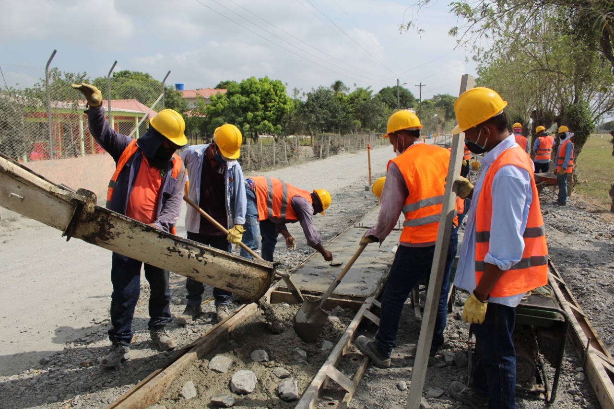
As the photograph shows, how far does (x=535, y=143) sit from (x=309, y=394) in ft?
38.2

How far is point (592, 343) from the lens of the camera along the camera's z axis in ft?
12.1

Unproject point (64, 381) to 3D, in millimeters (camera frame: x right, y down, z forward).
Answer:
(-1744, 1277, 3158)

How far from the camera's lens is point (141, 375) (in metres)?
3.23

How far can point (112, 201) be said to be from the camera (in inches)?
129

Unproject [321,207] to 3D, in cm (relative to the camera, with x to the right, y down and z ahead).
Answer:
(16, 3, 476)

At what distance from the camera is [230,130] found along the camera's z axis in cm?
415

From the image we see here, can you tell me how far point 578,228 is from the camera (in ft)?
28.0

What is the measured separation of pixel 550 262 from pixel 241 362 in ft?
14.1

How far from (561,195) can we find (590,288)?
21.5 ft

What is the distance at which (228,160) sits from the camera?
13.6ft

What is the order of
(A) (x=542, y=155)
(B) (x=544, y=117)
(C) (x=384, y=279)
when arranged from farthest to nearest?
(B) (x=544, y=117) > (A) (x=542, y=155) > (C) (x=384, y=279)

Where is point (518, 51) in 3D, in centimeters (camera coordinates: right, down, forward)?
(453, -329, 940)

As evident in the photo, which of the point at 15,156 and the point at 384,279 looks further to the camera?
the point at 15,156

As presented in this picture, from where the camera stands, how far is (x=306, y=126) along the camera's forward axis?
98.2 feet

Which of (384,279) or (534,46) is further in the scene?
(534,46)

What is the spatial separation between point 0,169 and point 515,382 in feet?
10.0

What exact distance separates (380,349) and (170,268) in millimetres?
1768

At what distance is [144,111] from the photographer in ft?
38.2

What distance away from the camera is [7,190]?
217 centimetres

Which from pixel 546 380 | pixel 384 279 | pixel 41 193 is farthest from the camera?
pixel 384 279

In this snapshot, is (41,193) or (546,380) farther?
(546,380)

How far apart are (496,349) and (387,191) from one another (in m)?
1.29
